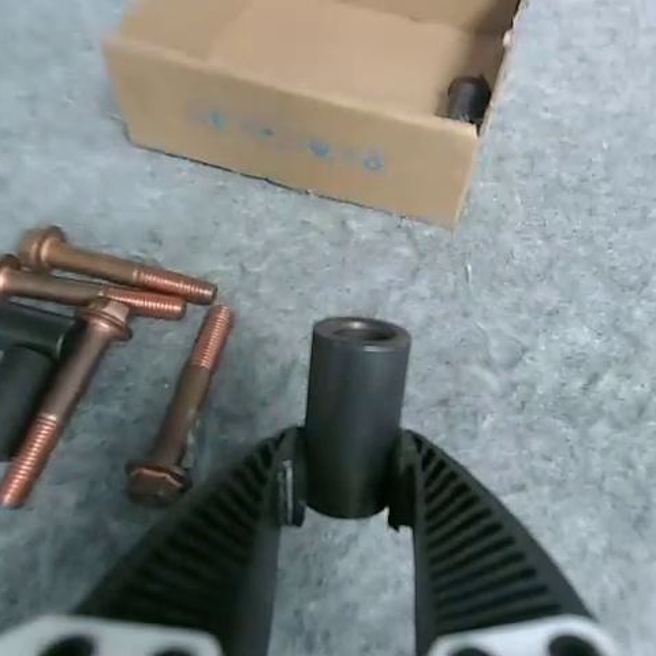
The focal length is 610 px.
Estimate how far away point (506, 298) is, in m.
0.242
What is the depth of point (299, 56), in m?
0.317
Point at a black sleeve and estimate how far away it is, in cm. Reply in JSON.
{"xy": [358, 412], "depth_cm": 11.2}
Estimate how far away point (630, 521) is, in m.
0.195
